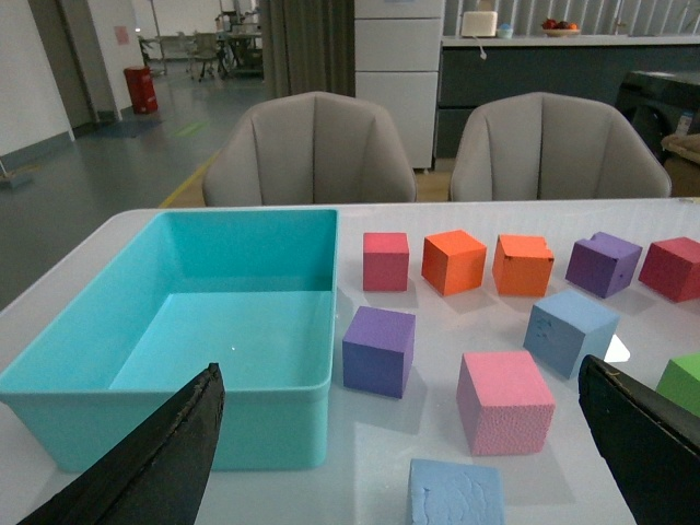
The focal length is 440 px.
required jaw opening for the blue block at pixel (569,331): 8.0 centimetres
